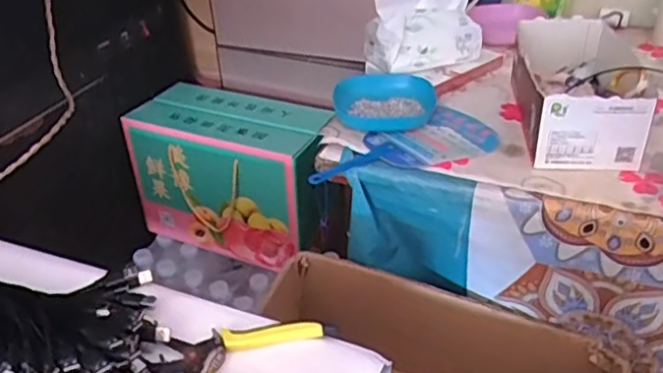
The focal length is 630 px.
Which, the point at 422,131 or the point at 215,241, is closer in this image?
the point at 422,131

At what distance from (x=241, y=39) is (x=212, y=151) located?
0.718ft

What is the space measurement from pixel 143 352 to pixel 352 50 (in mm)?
570

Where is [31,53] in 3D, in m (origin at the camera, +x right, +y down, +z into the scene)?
(-0.408, -0.181, 0.857)

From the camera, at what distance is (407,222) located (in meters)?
0.781

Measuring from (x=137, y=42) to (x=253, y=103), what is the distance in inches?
8.22

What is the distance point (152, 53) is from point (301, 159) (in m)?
0.351

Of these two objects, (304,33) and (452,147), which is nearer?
(452,147)

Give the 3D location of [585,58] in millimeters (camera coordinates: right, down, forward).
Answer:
(365, -183, 901)

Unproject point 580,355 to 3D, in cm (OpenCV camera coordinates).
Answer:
(30.0, 20.4, 75.7)

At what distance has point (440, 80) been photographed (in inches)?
35.20

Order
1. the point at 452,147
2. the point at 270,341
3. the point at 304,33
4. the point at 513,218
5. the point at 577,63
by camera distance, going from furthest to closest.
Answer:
the point at 304,33 → the point at 577,63 → the point at 452,147 → the point at 513,218 → the point at 270,341

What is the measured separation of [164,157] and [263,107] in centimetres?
17.9

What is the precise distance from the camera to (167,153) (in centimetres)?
101.3

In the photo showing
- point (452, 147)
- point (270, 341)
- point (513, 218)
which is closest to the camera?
point (270, 341)

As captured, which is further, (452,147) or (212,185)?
(212,185)

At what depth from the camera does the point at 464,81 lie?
904 mm

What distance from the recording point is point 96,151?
1.010 m

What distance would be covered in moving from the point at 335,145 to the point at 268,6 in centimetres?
34.4

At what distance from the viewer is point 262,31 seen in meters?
1.039

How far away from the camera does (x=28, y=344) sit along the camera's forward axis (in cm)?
51.7

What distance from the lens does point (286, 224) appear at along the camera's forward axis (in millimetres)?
983

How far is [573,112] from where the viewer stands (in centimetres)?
68.5
